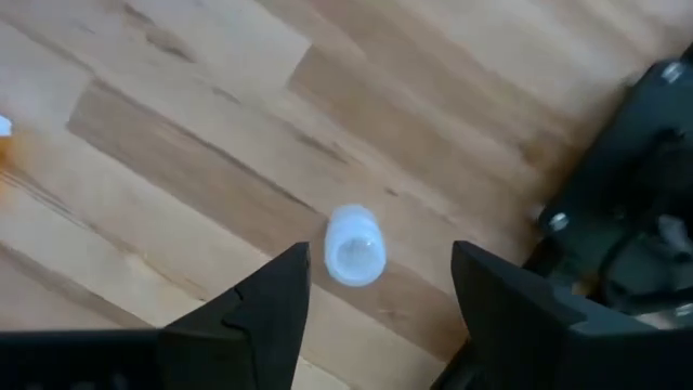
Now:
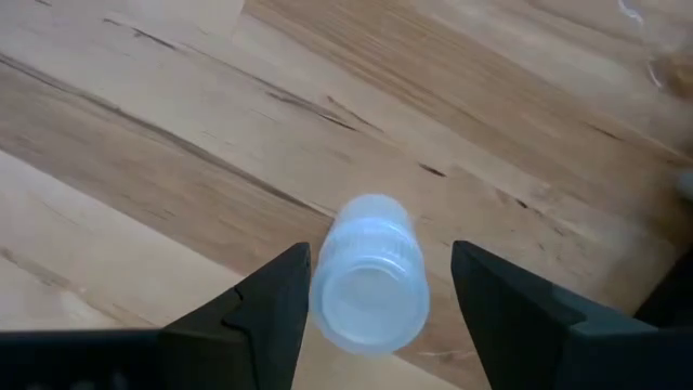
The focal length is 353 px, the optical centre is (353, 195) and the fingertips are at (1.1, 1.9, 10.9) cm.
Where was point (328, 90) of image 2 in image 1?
[336, 139]
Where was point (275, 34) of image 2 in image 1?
[306, 103]
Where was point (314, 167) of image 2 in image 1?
[319, 184]
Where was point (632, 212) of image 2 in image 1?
[503, 227]
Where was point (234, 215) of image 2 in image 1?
[261, 209]
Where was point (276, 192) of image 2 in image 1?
[291, 197]
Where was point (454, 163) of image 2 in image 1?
[405, 189]
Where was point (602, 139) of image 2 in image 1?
[489, 183]
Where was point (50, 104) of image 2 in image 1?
[144, 126]
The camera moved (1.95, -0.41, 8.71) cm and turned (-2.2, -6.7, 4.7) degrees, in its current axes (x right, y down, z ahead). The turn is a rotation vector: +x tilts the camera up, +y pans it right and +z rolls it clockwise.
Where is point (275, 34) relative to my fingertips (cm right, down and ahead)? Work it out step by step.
Match in image 1: (306, 103)
Lens distortion: small
Without the rotation = (306, 103) rotated by (2.2, 6.7, -4.7) degrees = (339, 92)
Shift in x = 339 − 275 = 64 px
Pixels from centre = 339 − 353 = -14 px
Depth = (focal length × move right − pixels from centre × move ahead) / shift = (353 × 1.95 − (-14) × 8.71) / 64 = (688.35 − (-121.94)) / 64 = 810.29 / 64 = 12.7 cm
Right of the camera = (x − centre x) × depth / focal length = (275 − 353) × 12.7 / 353 = -2.8 cm
Down from the camera = (y − centre y) × depth / focal length = (34 − 195) × 12.7 / 353 = -5.8 cm
Offset = (right, down, depth) − fingertips = (-2.8, -5.8, 12.7) − (1.1, 1.9, 10.9) = (-3.9, -7.7, 1.8) cm
Between the fingers? no
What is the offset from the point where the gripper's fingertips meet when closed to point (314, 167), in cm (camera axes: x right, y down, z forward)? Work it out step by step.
Match in image 1: (319, 184)
Lens distortion: small
Without the rotation = (319, 184) rotated by (2.2, 6.7, -4.7) degrees = (359, 172)
Shift in x = 359 − 314 = 45 px
Pixels from centre = 359 − 353 = 6 px
Depth = (focal length × move right − pixels from centre × move ahead) / shift = (353 × 1.95 − 6 × 8.71) / 45 = (688.35 − 52.26) / 45 = 636.09 / 45 = 14.1 cm
Right of the camera = (x − centre x) × depth / focal length = (314 − 353) × 14.1 / 353 = -1.6 cm
Down from the camera = (y − centre y) × depth / focal length = (167 − 195) × 14.1 / 353 = -1.1 cm
Offset = (right, down, depth) − fingertips = (-1.6, -1.1, 14.1) − (1.1, 1.9, 10.9) = (-2.7, -3.0, 3.2) cm
Between the fingers? no
